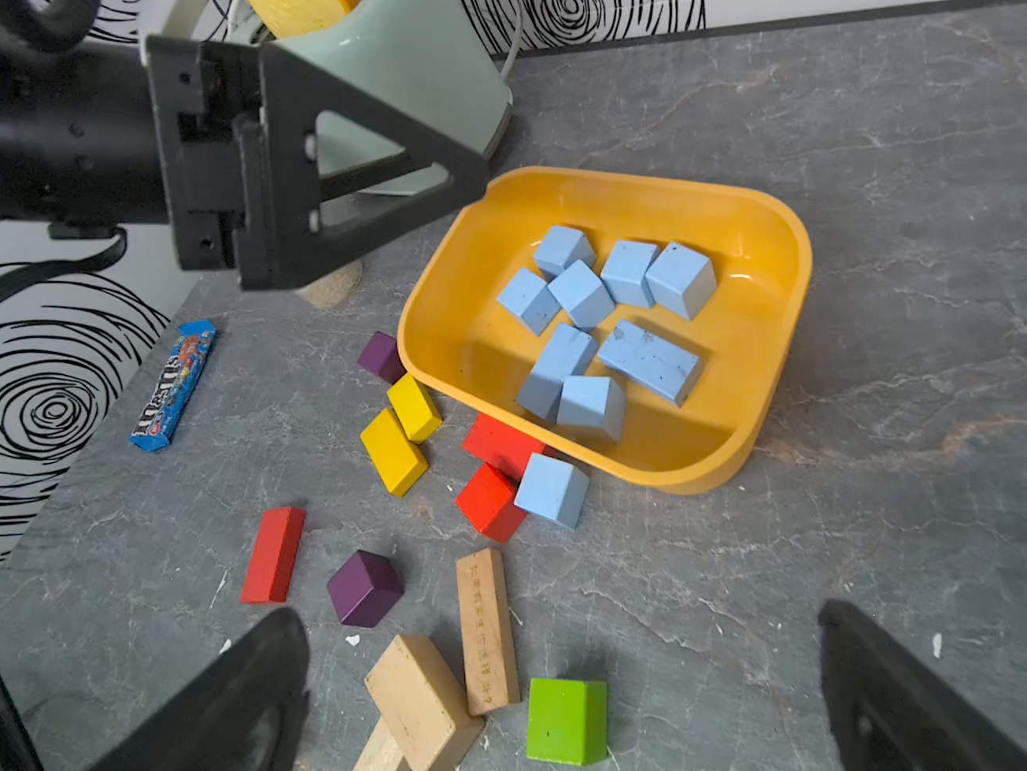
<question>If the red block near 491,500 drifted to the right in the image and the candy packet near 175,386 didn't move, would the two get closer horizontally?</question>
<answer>no</answer>
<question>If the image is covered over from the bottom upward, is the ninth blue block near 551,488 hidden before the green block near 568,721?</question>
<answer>no</answer>
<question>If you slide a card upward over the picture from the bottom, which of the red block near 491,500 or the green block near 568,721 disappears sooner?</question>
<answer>the green block</answer>
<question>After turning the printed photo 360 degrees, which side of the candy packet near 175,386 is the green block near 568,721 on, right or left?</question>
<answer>right</answer>
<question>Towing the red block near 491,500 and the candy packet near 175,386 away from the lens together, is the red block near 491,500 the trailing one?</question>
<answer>yes</answer>
